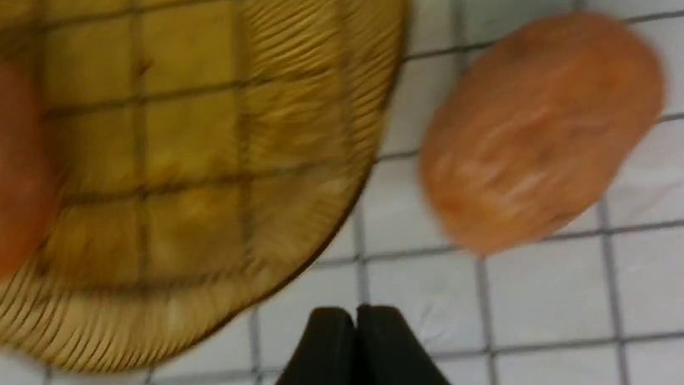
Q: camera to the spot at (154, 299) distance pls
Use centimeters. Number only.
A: 32.7
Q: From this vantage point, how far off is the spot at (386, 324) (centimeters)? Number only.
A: 10.7
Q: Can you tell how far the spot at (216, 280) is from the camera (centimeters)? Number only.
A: 31.8
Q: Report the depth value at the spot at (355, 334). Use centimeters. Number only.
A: 10.4
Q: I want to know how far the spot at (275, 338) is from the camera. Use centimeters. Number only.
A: 32.2
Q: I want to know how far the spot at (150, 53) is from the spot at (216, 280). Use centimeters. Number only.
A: 10.9
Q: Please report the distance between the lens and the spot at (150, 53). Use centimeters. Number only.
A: 34.4
